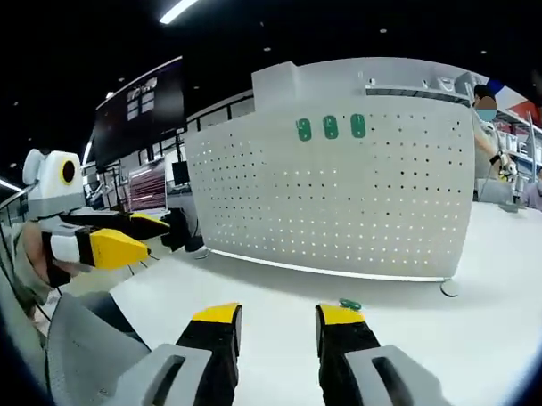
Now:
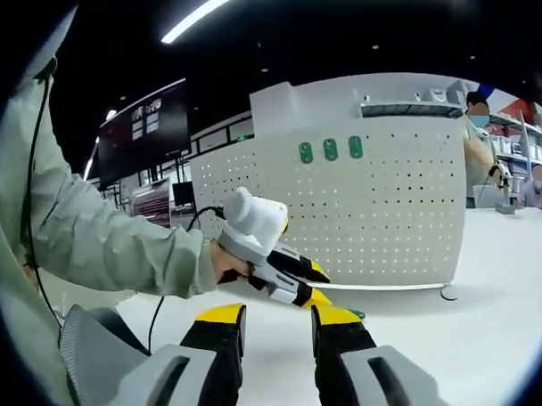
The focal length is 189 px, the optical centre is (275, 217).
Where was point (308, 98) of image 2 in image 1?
[312, 78]
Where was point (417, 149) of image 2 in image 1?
[424, 132]
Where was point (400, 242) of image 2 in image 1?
[402, 230]
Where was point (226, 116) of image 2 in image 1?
[227, 95]
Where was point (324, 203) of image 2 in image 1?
[322, 184]
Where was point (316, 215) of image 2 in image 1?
[314, 196]
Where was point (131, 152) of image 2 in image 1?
[127, 132]
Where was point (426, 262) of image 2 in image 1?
[428, 253]
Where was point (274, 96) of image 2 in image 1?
[276, 75]
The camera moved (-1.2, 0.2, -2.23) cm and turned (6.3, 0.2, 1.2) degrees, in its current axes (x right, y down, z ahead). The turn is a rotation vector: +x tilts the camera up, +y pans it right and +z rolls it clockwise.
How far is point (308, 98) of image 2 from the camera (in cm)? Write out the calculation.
Same point in image 1: (312, 78)
Lens distortion: too large to triangulate
Depth ≈ 252.3 cm
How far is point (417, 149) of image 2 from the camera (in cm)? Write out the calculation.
Same point in image 1: (424, 132)
Lens distortion: too large to triangulate
Depth ≈ 26.6 cm
